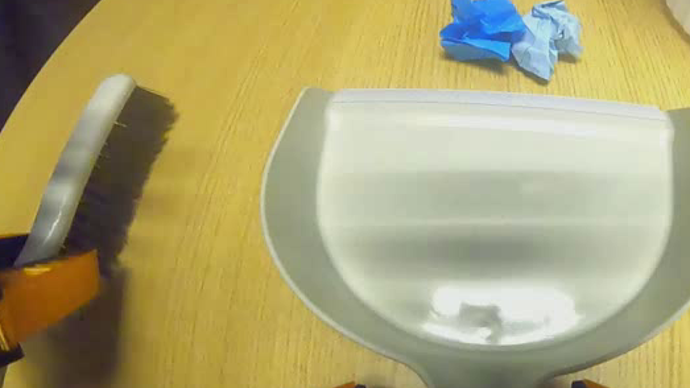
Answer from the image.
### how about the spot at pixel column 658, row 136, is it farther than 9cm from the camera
Yes.

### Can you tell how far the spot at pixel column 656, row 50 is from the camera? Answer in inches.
8.2in.

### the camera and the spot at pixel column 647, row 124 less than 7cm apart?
No.

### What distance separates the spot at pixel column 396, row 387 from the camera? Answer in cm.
16.3cm.

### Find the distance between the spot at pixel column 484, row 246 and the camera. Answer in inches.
6.9in.

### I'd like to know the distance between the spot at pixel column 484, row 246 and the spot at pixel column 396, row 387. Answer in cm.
8.1cm.

